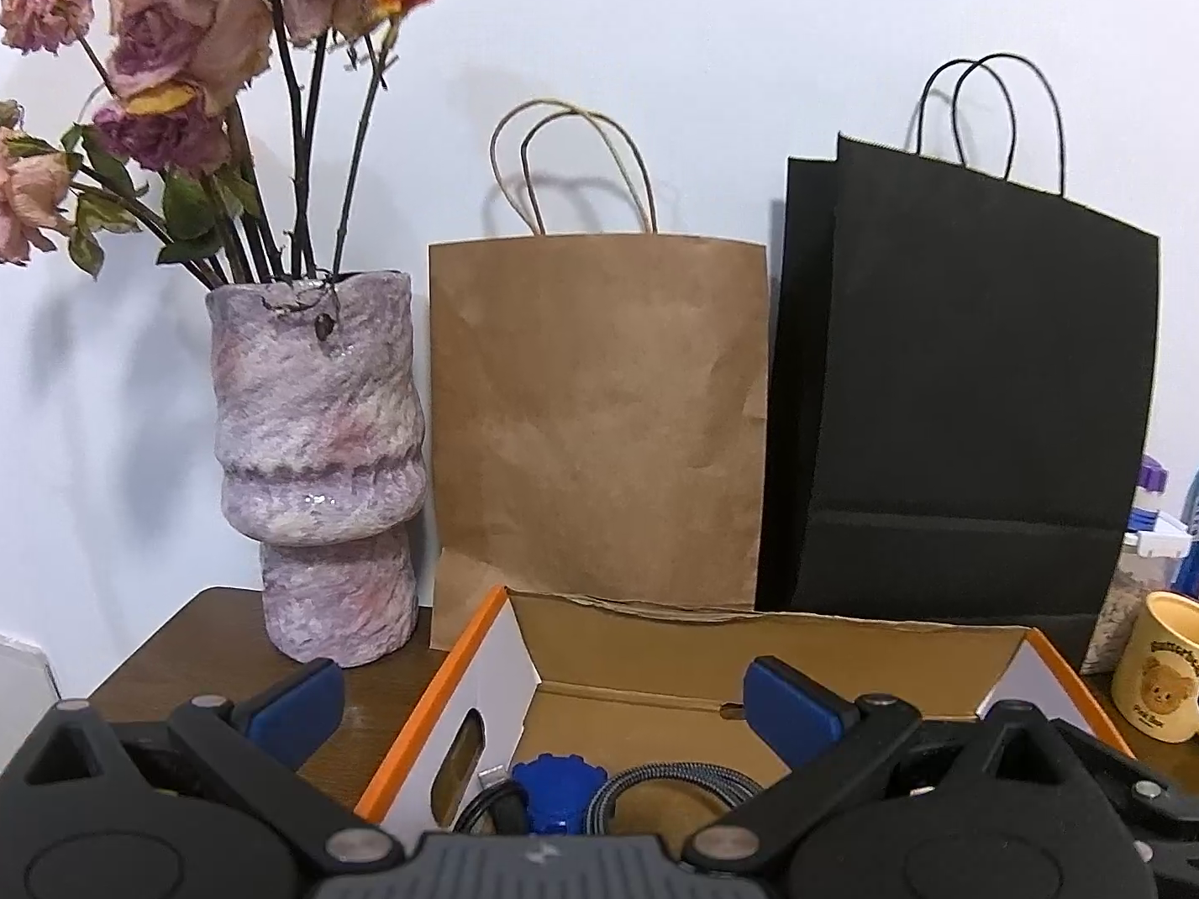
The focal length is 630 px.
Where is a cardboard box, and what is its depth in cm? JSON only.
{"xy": [612, 684], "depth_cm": 36.4}
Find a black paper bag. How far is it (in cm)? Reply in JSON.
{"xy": [966, 335], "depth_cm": 27.6}
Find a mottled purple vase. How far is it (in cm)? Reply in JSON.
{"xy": [312, 365], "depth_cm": 30.8}
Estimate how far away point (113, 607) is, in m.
0.55
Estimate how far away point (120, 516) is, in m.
0.51
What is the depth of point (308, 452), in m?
0.32
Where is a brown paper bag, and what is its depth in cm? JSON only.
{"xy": [602, 370], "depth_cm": 35.5}
